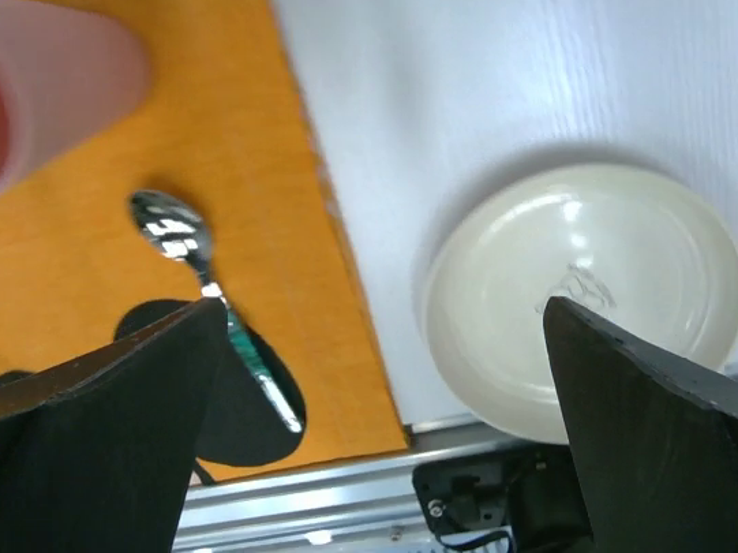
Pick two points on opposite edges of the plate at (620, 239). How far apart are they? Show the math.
Real size ≈ 19.7 cm
Edges: (436, 363), (722, 224)
Size in the image = sqrt((722 - 436)^2 + (363 - 224)^2) = 318 px
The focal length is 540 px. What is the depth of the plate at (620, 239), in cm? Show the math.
Distance = focal length * real size / size in the image = 540 * 19.7 / 318 = 33.5 cm
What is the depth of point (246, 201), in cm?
34.2
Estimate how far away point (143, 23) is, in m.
0.30
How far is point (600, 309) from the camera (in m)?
0.35
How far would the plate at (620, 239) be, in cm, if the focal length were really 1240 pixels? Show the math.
Distance = focal length * real size / size in the image = 1240 * 19.7 / 318 = 76.8 cm
